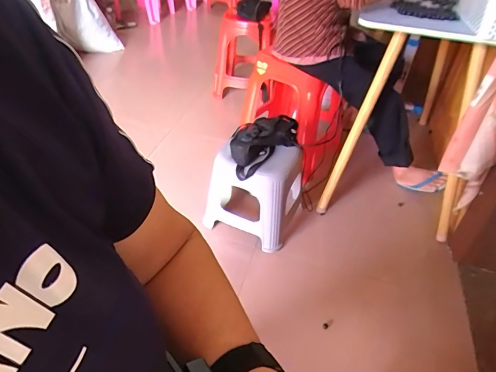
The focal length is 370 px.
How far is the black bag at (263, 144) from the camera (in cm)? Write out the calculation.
Opposite edges: (233, 160), (296, 120)
True size ≈ 24.4 cm
Size in the image = √((296 − 233)² + (160 − 120)²) = 75 px
Depth = focal length × true size ÷ size in the image = 370 × 24.4 ÷ 75 = 120.4 cm
